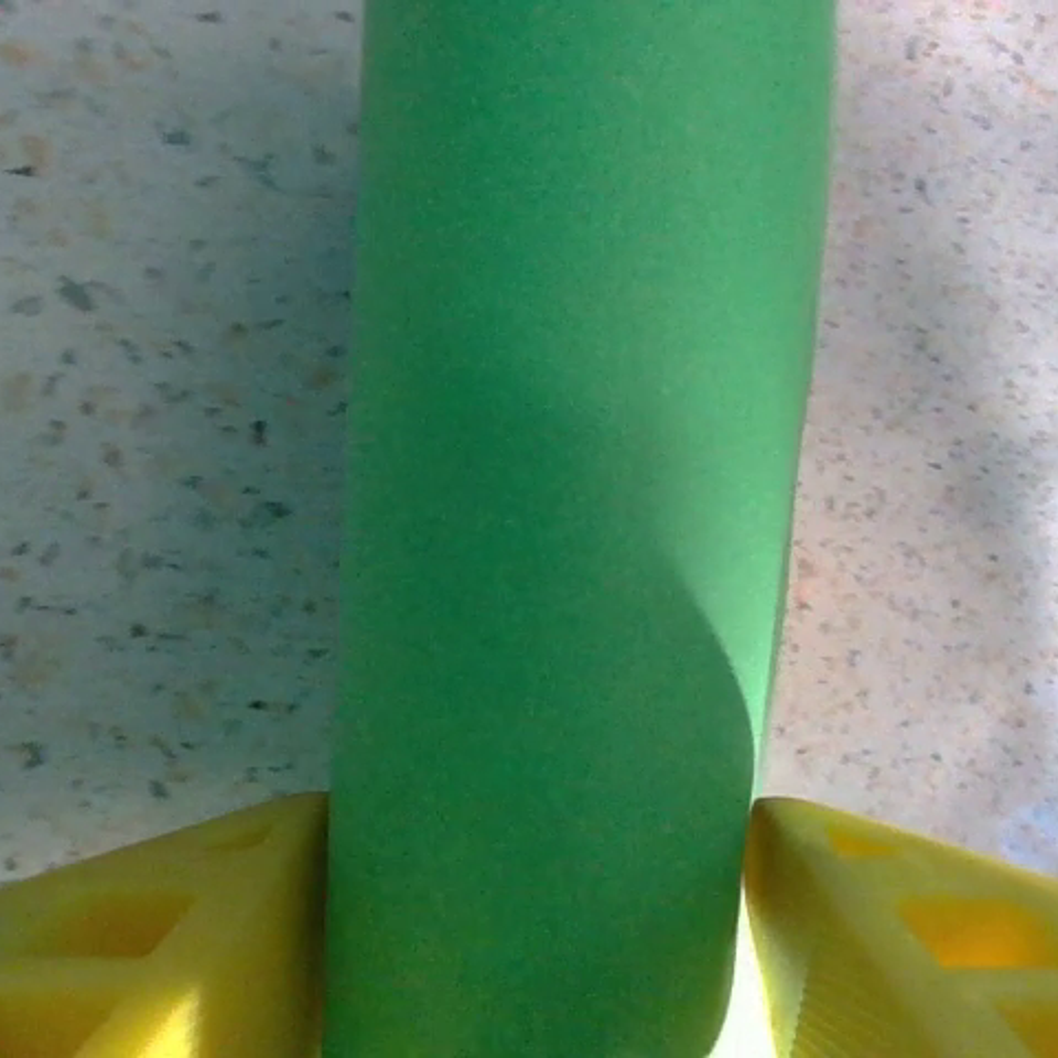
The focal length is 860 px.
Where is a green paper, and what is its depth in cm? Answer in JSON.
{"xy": [594, 175], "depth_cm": 6.8}
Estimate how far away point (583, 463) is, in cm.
6.9
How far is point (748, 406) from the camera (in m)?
0.07
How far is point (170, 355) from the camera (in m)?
0.12
